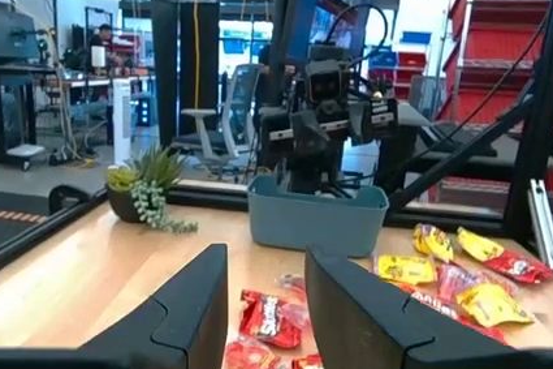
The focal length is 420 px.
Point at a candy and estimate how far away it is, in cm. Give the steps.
Location: (410, 270)
Endpoints: (372, 268), (435, 271)
Apparent size = sqrt((435 - 372)^2 + (271 - 268)^2) = 63 px
Actual size ≈ 8.0 cm
Distance from the camera = focal length * actual size / apparent size = 420 * 8.0 / 63 = 53.3 cm
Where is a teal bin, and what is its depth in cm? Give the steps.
Location: (298, 221)
Endpoints: (249, 209), (381, 223)
Apparent size = sqrt((381 - 249)^2 + (223 - 209)^2) = 133 px
Actual size ≈ 18.5 cm
Distance from the camera = focal length * actual size / apparent size = 420 * 18.5 / 133 = 58.4 cm
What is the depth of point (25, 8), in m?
4.62
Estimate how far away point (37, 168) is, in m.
4.21
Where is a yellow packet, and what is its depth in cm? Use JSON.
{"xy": [431, 240], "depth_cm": 63.2}
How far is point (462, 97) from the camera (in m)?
2.58
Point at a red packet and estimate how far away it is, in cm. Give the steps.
Location: (266, 326)
Endpoints: (244, 313), (298, 327)
Apparent size = sqrt((298 - 244)^2 + (327 - 313)^2) = 56 px
Actual size ≈ 5.6 cm
Distance from the camera = focal length * actual size / apparent size = 420 * 5.6 / 56 = 42.0 cm
